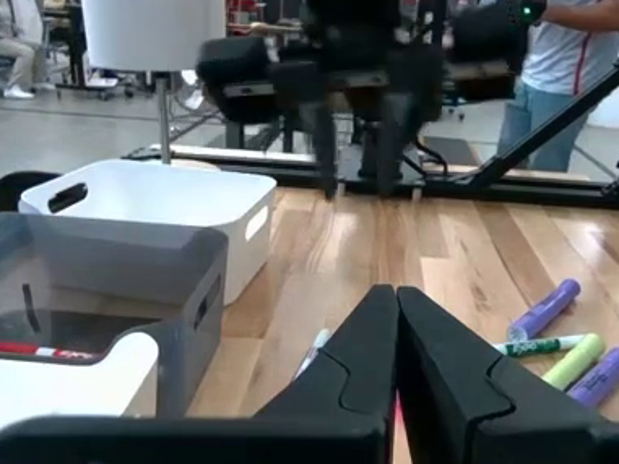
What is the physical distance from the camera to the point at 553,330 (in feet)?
1.430

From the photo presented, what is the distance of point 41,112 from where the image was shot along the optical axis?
187.89 inches

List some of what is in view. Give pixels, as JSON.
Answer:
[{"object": "red marker", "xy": [28, 351]}]

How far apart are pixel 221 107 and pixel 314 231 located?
305 millimetres

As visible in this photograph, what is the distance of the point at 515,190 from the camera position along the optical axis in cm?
73.6

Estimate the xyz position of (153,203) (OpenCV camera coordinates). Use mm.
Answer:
(-166, -31, 581)

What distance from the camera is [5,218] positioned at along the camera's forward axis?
42.7 cm

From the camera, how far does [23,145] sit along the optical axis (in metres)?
3.901

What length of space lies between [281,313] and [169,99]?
0.338m

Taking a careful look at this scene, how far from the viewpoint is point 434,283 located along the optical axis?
51.2 centimetres

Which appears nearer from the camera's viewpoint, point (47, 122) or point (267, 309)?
point (267, 309)

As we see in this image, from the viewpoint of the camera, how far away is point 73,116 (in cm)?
468.1

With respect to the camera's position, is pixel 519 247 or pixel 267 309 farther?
pixel 519 247

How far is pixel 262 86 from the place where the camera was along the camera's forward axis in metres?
0.327

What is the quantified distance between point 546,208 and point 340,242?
33.1cm

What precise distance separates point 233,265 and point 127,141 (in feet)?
12.677

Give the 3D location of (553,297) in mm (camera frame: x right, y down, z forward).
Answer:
(218, 59, 453)

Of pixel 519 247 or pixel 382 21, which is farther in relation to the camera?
pixel 519 247
